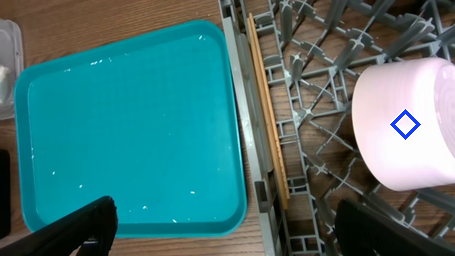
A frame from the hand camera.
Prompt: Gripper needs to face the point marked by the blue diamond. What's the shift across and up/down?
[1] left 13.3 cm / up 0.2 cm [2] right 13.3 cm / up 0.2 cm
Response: 2

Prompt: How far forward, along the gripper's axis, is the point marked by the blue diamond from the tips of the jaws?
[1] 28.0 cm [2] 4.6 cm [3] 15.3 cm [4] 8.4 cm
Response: 4

